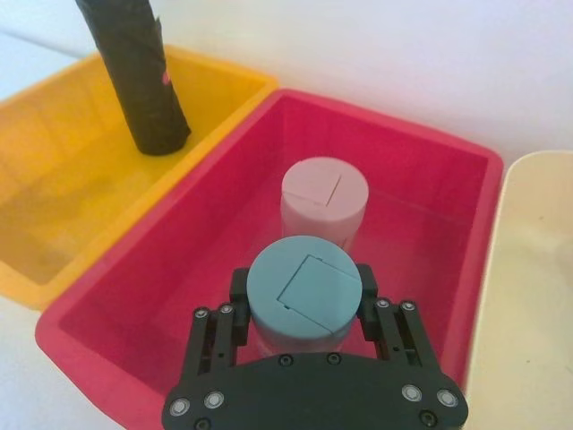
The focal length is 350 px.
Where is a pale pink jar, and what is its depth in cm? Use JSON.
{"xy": [323, 202], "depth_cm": 19.2}
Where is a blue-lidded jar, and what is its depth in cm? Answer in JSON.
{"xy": [304, 296], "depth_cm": 14.7}
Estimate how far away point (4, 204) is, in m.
0.29
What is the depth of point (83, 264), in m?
0.18
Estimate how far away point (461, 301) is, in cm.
16.6
